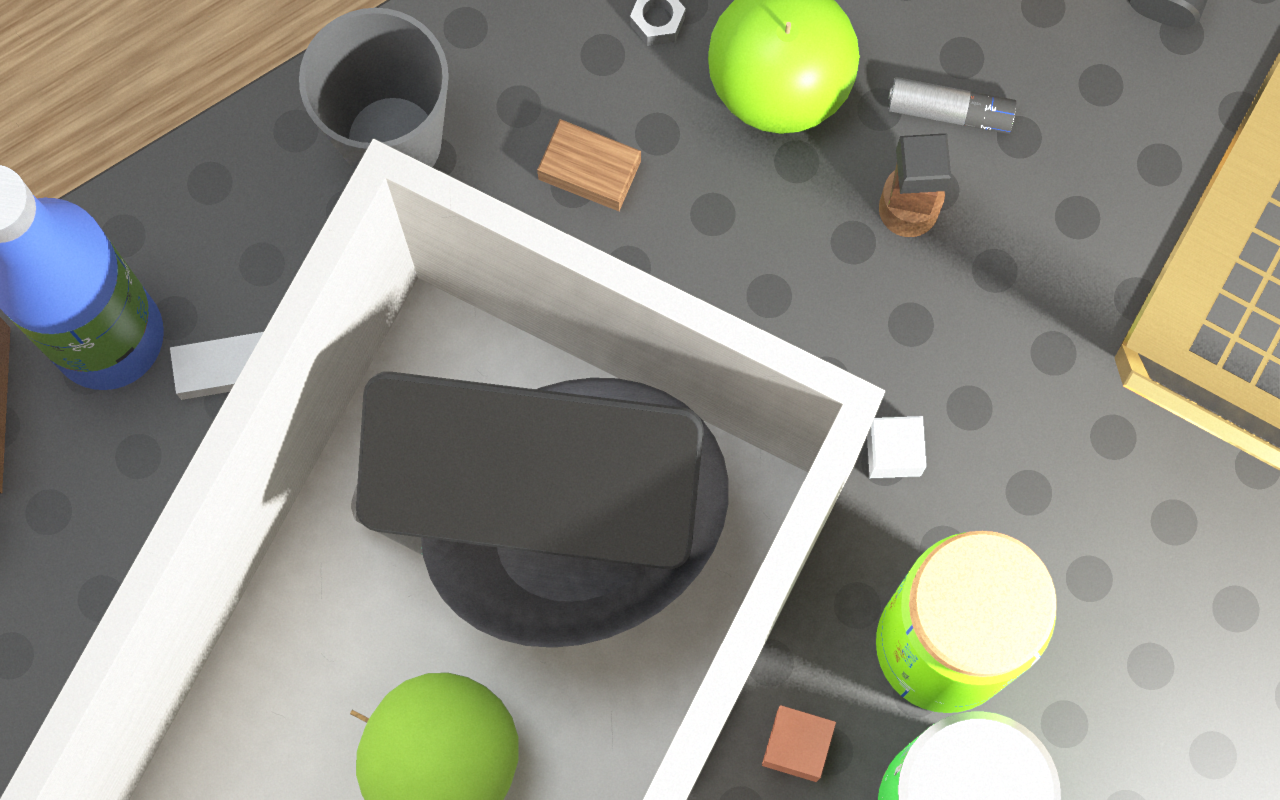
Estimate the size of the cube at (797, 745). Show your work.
Real size: about 3.1 cm
Opposite edges: (790, 773), (807, 713)
Size in pixels = sqrt((807 - 790)^2 + (773 - 713)^2) = 62 px
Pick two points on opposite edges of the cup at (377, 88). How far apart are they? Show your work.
Real size: about 7.4 cm
Opposite edges: (300, 92), (447, 85)
Size in pixels = sqrt((447 - 300)^2 + (92 - 85)^2) = 147 px
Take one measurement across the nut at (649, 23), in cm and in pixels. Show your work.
Real size: about 2.8 cm
Opposite edges: (630, 23), (682, 23)
Size in pixels = 682 - 630 = 52 px
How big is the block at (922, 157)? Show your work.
Real size: about 2.8 cm
Opposite edges: (921, 135), (925, 191)
Size in pixels = sqrt((925 - 921)^2 + (191 - 135)^2) = 56 px
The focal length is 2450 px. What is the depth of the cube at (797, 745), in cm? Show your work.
Distance from the camera = focal length * real size / size in pixels = 2450 * 3.1 / 62 = 122.5 cm
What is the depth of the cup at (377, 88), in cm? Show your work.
Distance from the camera = focal length * real size / size in pixels = 2450 * 7.4 / 147 = 123.3 cm
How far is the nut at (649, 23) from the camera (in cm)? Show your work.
Distance from the camera = focal length * real size / size in pixels = 2450 * 2.8 / 52 = 131.9 cm
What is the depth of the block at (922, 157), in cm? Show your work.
Distance from the camera = focal length * real size / size in pixels = 2450 * 2.8 / 56 = 122.5 cm
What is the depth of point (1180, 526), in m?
1.254
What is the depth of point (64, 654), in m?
1.240
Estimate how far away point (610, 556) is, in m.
1.139
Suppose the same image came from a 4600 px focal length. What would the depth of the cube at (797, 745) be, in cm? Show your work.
Distance from the camera = focal length * real size / size in pixels = 4600 * 3.1 / 62 = 230.0 cm
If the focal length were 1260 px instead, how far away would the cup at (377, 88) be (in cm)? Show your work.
Distance from the camera = focal length * real size / size in pixels = 1260 * 7.4 / 147 = 63.4 cm
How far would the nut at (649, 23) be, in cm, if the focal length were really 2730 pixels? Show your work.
Distance from the camera = focal length * real size / size in pixels = 2730 * 2.8 / 52 = 147.0 cm
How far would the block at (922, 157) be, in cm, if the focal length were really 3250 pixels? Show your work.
Distance from the camera = focal length * real size / size in pixels = 3250 * 2.8 / 56 = 162.5 cm
